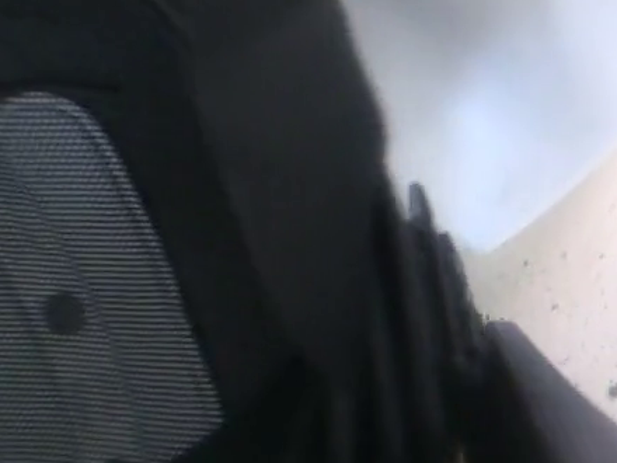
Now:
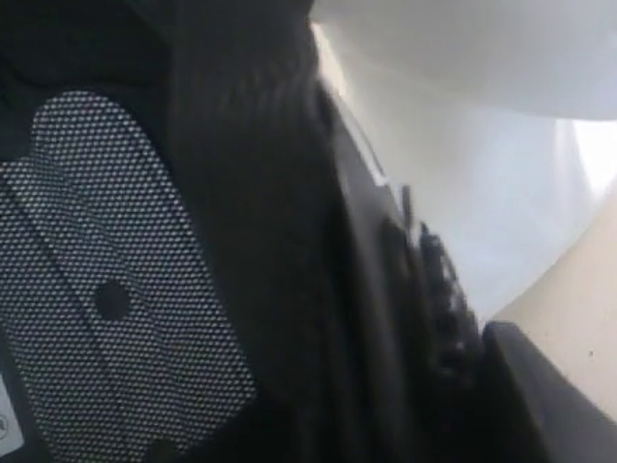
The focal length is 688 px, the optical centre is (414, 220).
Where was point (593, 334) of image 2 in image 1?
out of view
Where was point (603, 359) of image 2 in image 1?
out of view
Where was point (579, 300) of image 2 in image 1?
out of view
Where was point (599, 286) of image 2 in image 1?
out of view
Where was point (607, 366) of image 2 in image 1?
out of view
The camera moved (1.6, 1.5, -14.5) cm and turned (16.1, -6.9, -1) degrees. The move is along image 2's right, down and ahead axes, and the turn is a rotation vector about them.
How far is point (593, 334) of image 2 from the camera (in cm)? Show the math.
In image 1: out of view, so can't triangulate
Depth by eye ≈ 36.1 cm
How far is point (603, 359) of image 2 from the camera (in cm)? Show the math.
In image 1: out of view, so can't triangulate
Depth by eye ≈ 35.2 cm
